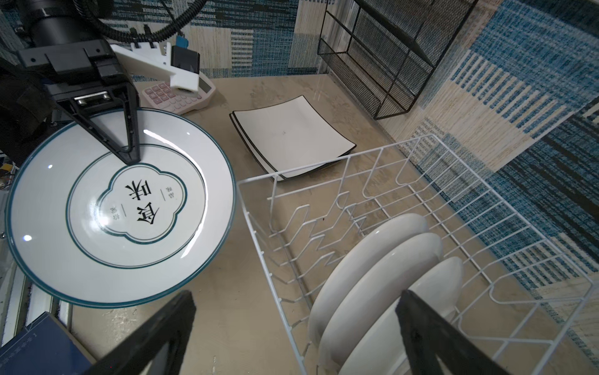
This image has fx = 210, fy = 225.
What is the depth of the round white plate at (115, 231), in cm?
21.4
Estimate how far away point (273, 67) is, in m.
0.771
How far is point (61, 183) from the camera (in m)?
0.216
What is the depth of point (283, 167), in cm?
42.4
